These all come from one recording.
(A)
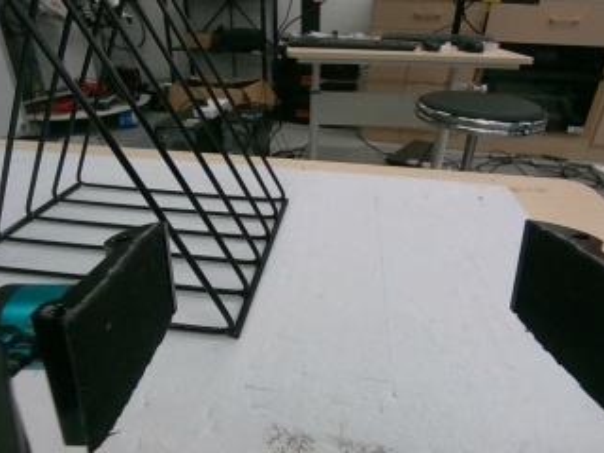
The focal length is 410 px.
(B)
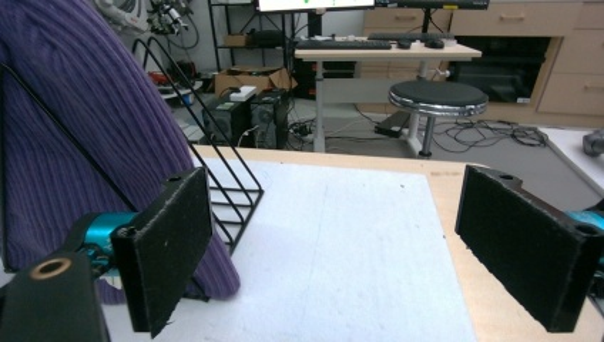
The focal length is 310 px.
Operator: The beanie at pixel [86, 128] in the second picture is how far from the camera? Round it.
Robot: 0.2 meters
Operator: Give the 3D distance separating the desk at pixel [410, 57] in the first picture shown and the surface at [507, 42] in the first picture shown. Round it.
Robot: 1.2 meters
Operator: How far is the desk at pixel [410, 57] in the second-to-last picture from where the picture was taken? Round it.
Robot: 1.3 meters
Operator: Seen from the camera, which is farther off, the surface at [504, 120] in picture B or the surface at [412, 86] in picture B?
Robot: The surface at [504, 120] in picture B
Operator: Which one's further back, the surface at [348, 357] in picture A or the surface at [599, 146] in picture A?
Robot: The surface at [599, 146] in picture A
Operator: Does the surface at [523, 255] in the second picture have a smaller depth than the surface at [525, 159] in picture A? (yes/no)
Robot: Yes
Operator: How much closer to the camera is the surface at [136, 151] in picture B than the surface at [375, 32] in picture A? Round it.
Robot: 2.1 meters
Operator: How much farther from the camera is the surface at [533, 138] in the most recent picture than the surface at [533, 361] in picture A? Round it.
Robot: 1.9 meters
